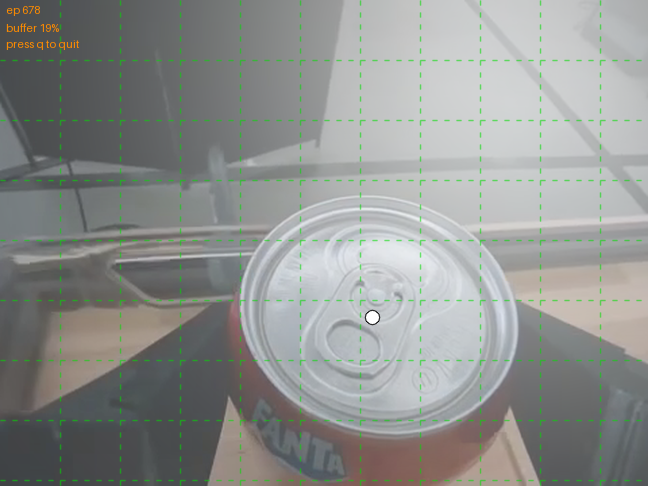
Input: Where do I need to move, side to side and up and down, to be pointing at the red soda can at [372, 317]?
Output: right: 0.001 m / up: 0.014 m
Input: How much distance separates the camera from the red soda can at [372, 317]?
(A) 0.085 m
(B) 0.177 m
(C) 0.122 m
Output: A
